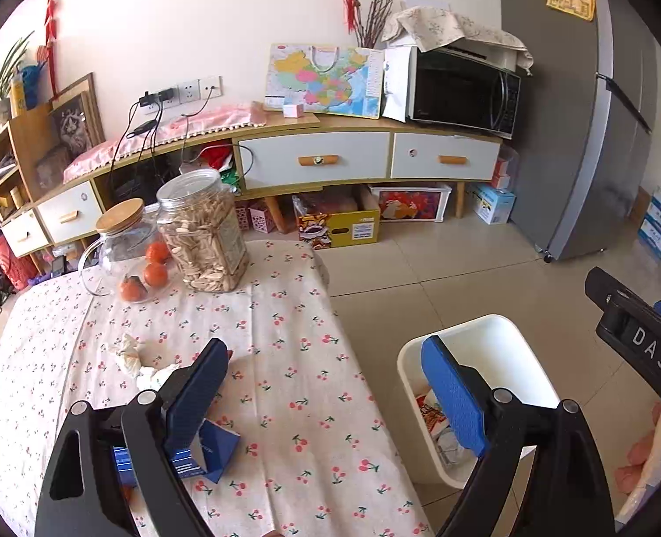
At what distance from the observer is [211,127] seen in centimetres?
68.0

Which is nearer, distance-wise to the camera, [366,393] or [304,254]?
[366,393]

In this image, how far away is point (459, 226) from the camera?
1.045m

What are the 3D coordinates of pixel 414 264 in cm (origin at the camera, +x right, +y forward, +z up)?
(27.8, 86.9, 1.3)

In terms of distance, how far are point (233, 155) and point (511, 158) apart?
1.126m

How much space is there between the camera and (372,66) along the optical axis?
75.8cm

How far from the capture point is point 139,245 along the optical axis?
306mm

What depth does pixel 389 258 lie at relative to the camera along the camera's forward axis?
2.928ft

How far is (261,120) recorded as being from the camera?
0.722 metres

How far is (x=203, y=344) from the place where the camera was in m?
0.291

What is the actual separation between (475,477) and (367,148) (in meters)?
0.871

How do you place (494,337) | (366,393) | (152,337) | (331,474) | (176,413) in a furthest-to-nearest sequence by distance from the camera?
(494,337)
(152,337)
(366,393)
(331,474)
(176,413)

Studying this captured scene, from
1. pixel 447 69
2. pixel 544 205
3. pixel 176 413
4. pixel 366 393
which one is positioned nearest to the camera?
pixel 176 413

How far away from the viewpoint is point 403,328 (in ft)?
2.253

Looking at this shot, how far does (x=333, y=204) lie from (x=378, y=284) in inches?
14.23

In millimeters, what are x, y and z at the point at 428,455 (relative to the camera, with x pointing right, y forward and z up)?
(116, 244, -217)

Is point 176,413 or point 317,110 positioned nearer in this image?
point 176,413

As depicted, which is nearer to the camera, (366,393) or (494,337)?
(366,393)

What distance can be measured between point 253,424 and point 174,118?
928 mm

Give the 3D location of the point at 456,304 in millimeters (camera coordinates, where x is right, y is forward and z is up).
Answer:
(377, 741, -106)

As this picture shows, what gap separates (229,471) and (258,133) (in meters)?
0.785

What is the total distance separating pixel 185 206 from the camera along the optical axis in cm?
27.2

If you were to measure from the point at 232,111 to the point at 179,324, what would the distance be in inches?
28.28
